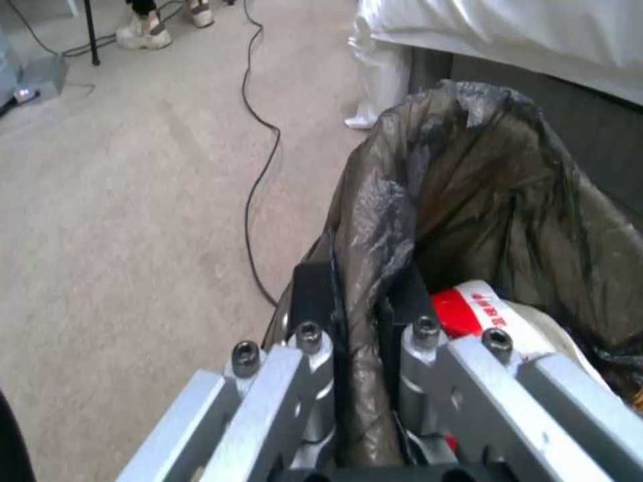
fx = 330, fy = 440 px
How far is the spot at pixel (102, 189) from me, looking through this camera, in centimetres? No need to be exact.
94 centimetres.

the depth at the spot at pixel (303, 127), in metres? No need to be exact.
1.04 metres.

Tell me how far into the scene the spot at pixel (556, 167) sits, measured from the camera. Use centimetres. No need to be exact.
18 centimetres.

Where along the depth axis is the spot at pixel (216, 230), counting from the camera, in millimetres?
809 millimetres.

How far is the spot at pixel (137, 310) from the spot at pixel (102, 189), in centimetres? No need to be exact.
42 centimetres.

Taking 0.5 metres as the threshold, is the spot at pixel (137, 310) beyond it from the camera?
Yes.

